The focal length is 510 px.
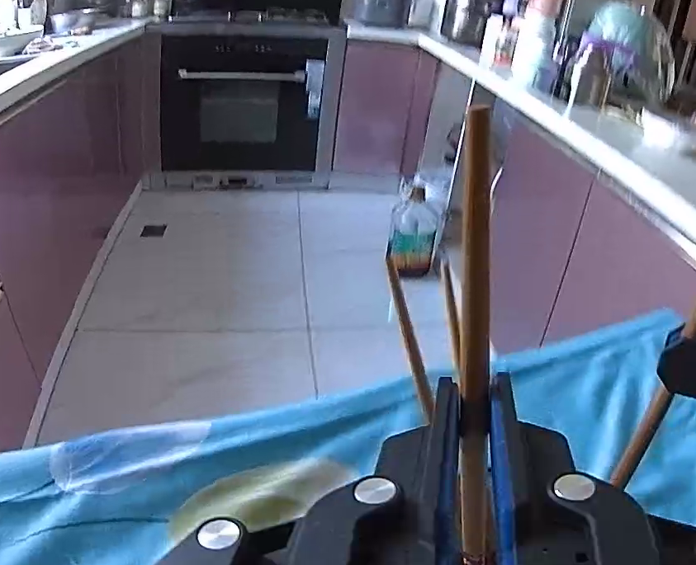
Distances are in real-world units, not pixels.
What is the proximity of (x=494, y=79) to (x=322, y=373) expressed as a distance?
3.203 ft

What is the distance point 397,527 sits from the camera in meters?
0.076

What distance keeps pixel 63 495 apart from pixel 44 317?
3.720 feet

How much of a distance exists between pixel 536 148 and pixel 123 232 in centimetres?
166.5

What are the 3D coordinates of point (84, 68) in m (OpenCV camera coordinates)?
(-0.888, -0.651, 1.373)

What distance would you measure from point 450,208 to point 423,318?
0.423m

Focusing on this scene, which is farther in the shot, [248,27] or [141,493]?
[248,27]

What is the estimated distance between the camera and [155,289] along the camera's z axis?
1.716 metres

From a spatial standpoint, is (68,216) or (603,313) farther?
(68,216)

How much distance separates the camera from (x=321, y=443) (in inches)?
14.22

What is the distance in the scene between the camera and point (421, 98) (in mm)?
2200

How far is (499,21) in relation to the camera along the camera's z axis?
165.8 cm

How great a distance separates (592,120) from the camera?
1000mm

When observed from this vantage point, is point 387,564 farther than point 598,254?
No

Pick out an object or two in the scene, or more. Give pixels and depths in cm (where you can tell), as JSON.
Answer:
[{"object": "light wooden chopstick", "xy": [475, 256]}, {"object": "oven", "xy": [255, 99], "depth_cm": 216.6}, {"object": "blue floral cloth", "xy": [53, 520]}]

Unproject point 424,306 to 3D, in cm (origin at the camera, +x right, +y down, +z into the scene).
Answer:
(26.5, 8.3, 174.7)

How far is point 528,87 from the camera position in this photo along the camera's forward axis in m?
1.232

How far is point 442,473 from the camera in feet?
0.279
